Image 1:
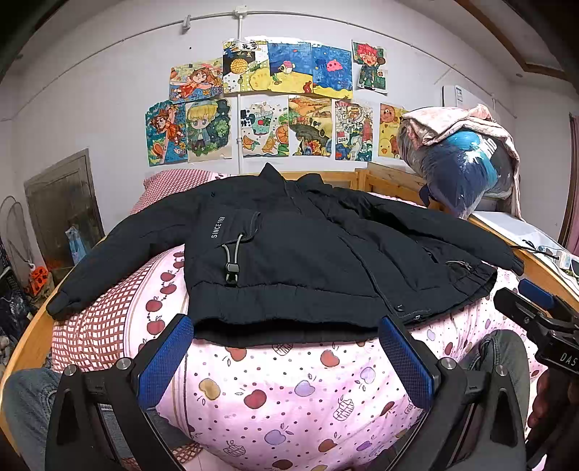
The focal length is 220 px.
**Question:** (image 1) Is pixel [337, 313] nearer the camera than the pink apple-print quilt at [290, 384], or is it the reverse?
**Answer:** The closer one is the pink apple-print quilt at [290, 384].

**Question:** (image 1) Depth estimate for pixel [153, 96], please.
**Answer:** The camera is 87.6 cm from pixel [153, 96].

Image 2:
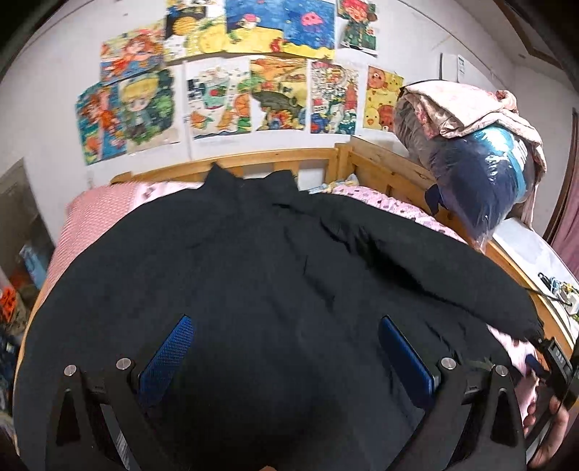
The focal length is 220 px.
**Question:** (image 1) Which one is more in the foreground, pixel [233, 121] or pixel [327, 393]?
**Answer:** Should be pixel [327, 393].

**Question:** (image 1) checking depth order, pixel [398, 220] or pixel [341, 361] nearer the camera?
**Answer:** Pixel [341, 361], I think.

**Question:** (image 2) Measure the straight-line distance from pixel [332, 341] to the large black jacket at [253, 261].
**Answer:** ~17.2 cm

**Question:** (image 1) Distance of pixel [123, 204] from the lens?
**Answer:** The depth is 112.6 cm.

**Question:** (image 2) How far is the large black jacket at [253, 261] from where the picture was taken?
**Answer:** Around 34.5 cm.

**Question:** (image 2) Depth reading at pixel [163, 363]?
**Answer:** The camera is 7.5 cm from pixel [163, 363].

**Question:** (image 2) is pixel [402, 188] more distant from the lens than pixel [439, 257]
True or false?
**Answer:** true

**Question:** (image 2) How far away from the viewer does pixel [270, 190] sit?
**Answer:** Its depth is about 50.0 cm.

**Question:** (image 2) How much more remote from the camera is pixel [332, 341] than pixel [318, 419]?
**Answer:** Just about 8.3 cm.

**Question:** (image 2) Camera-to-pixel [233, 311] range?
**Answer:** Approximately 26.1 cm.

